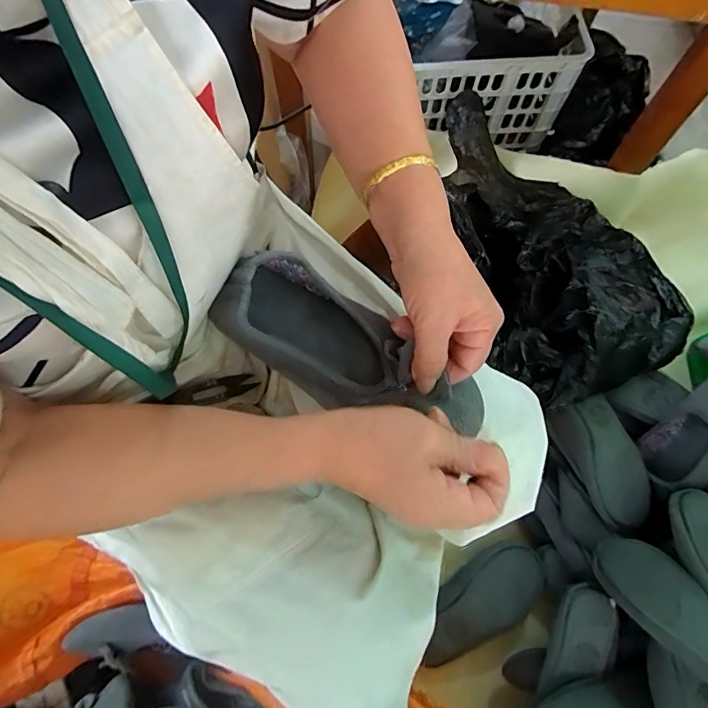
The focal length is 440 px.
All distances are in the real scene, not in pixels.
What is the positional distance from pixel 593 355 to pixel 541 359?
7.0 centimetres

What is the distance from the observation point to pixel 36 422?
0.836 feet

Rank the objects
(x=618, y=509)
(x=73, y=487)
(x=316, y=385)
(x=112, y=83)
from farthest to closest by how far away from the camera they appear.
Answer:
1. (x=618, y=509)
2. (x=316, y=385)
3. (x=73, y=487)
4. (x=112, y=83)

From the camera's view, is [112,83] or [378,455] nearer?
[112,83]

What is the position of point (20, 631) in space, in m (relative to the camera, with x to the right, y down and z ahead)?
(-0.473, 0.394, 0.618)

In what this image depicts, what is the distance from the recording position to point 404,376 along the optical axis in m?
0.327

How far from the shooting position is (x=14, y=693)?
22.25 inches

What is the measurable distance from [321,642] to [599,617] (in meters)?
0.462

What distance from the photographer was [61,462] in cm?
24.9

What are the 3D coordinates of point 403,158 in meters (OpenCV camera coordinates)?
(0.034, -0.135, 0.301)

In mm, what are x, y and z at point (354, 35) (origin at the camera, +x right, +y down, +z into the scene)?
(0, -226, 309)

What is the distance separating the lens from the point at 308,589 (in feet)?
0.984

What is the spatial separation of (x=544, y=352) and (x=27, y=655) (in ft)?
2.663

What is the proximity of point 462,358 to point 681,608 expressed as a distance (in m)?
0.454

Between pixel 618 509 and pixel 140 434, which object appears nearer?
pixel 140 434

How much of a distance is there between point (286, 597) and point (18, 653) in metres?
0.552

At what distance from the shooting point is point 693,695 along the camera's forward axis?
18.95 inches

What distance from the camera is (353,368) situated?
13.72 inches

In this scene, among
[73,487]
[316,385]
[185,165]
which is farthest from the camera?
[316,385]

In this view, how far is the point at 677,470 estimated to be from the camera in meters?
0.649

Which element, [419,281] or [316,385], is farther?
[316,385]

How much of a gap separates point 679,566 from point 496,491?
1.495 ft

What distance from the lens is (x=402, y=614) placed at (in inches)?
12.00
